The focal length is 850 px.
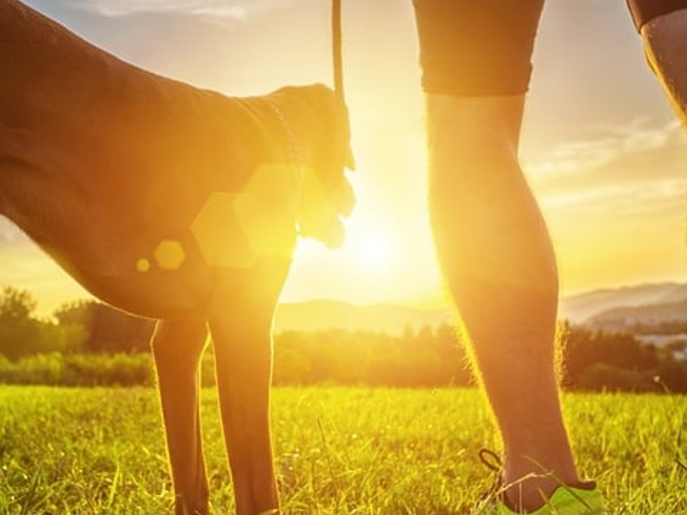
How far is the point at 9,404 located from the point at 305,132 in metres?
4.75

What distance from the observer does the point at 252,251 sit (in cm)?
268

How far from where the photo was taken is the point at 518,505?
2360mm

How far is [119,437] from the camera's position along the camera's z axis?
4.71 meters

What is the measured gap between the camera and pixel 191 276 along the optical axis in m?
2.54

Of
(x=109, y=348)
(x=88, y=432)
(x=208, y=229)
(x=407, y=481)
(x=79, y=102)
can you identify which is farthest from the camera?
(x=109, y=348)

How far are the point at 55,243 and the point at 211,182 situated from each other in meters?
0.58

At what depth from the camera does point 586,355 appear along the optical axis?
14145 millimetres

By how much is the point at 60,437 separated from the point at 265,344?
2.51 m

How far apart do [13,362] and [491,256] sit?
1688 cm

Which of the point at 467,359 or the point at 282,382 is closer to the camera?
the point at 467,359

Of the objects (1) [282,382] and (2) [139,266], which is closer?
(2) [139,266]

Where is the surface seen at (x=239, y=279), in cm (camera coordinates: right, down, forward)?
(-32, 7, 262)

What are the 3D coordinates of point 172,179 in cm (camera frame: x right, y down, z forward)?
(-51, -23, 251)

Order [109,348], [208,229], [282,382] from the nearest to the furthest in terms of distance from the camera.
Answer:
1. [208,229]
2. [282,382]
3. [109,348]

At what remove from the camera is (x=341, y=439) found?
171 inches

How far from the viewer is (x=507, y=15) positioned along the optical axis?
2.51 metres

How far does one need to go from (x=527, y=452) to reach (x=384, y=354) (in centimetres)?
1142

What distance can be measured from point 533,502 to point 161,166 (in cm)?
138

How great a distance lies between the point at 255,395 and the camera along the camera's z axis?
2459 millimetres

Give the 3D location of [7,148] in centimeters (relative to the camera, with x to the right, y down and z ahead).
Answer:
(-83, -27, 202)

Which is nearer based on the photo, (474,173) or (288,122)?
(474,173)

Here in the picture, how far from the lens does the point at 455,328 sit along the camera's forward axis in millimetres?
2816
